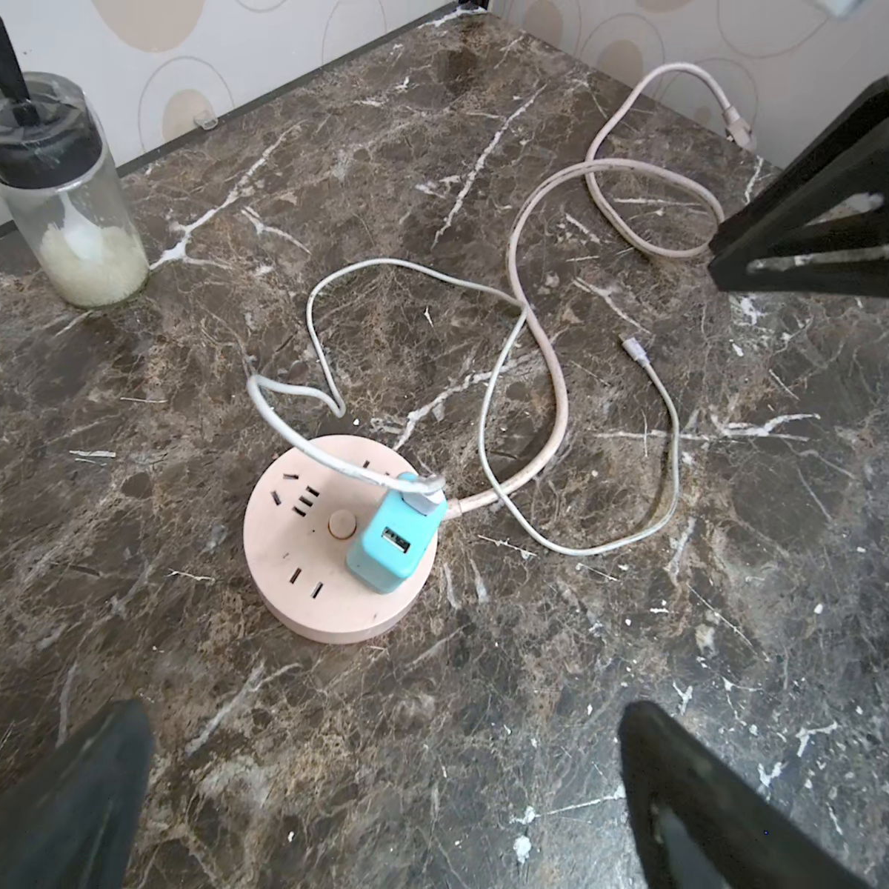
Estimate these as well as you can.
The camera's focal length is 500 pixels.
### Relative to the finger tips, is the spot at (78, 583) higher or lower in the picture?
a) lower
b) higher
b) higher

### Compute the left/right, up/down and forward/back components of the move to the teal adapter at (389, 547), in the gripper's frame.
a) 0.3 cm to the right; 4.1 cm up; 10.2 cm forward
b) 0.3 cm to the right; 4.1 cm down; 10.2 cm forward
b) 0.3 cm to the right; 4.1 cm down; 10.2 cm forward

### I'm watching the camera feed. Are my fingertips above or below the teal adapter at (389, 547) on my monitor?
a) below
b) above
a) below

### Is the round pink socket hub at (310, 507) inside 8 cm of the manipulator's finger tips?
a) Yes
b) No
b) No

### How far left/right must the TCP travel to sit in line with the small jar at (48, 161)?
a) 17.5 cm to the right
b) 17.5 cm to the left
b) 17.5 cm to the left

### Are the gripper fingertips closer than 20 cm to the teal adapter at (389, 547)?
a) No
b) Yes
b) Yes

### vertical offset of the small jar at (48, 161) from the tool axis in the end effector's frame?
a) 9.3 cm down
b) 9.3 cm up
b) 9.3 cm up

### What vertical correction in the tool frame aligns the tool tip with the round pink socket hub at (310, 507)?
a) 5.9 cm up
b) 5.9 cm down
b) 5.9 cm down

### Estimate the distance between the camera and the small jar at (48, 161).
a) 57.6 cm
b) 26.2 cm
b) 26.2 cm

